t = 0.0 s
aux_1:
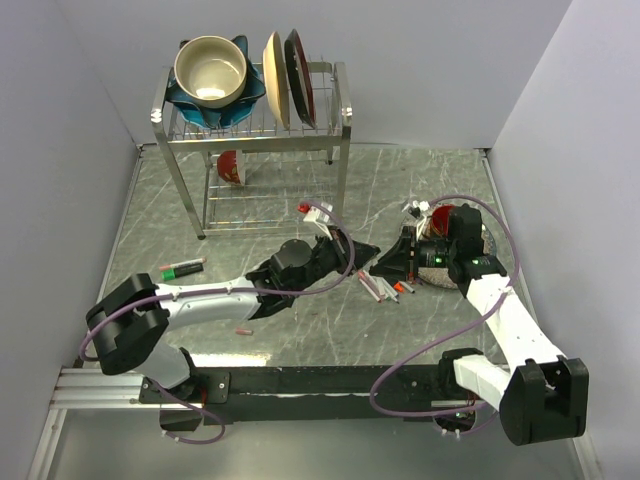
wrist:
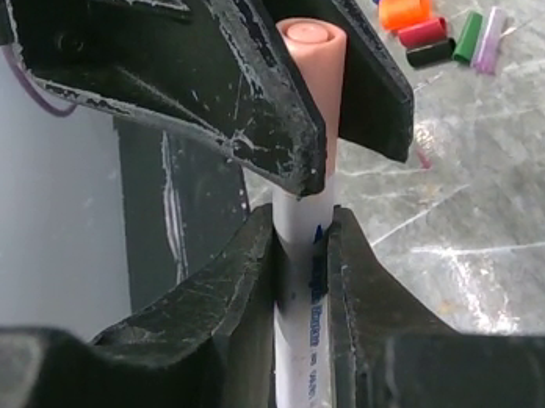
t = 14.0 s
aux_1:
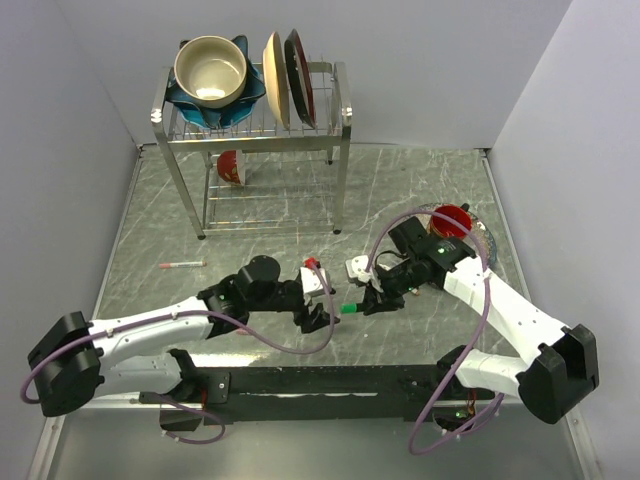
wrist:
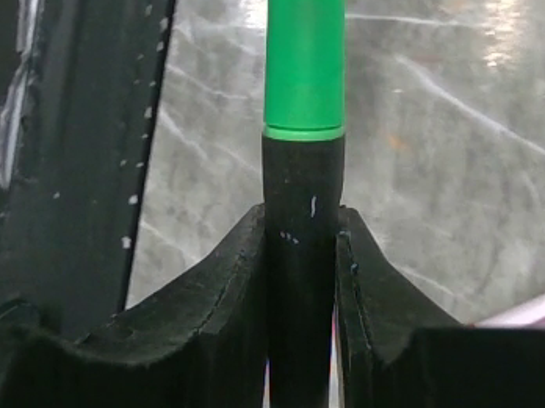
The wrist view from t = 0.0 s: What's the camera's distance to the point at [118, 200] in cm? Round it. ~53 cm
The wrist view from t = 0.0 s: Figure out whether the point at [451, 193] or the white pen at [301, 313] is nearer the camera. the white pen at [301, 313]
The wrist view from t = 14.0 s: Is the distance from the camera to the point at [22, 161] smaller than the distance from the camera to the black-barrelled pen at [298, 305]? no
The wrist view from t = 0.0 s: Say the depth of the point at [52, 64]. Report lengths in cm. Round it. ~14 cm
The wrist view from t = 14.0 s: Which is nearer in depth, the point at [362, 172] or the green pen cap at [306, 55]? the green pen cap at [306, 55]
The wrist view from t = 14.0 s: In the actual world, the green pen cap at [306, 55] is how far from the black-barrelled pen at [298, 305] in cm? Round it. ~5 cm
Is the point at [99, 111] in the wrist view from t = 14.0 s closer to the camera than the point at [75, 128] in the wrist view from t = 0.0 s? yes
